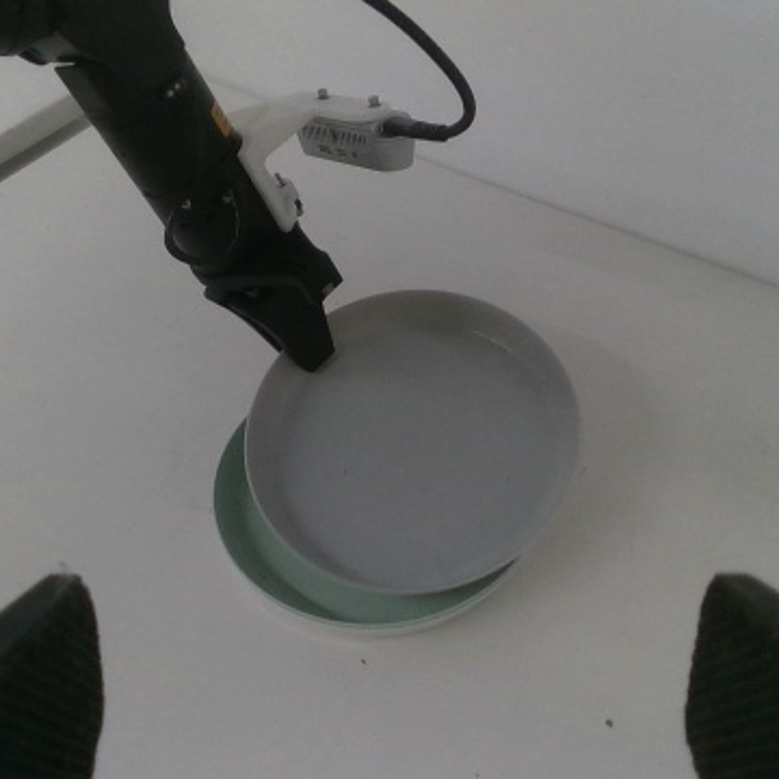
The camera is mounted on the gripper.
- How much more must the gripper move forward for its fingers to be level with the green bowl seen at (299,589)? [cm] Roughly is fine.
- Roughly 35 cm.
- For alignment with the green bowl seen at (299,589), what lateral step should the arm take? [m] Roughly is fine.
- Left 0.03 m.
